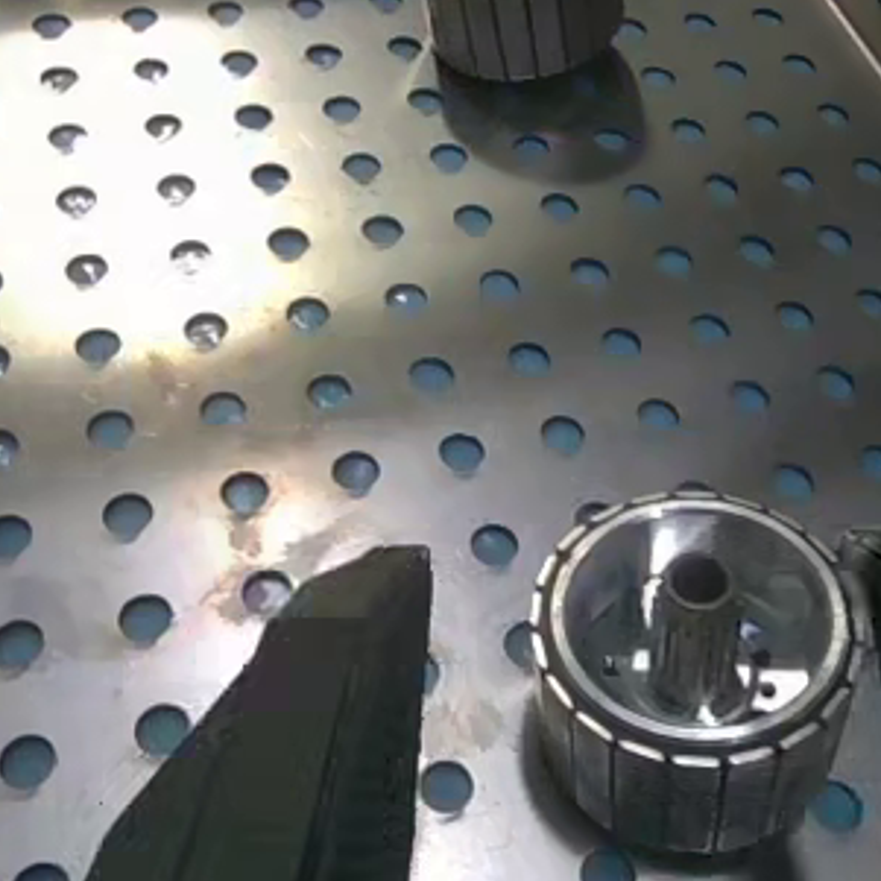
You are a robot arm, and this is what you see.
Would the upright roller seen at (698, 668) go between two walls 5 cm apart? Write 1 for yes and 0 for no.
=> 1
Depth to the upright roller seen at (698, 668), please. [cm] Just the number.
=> 12.1
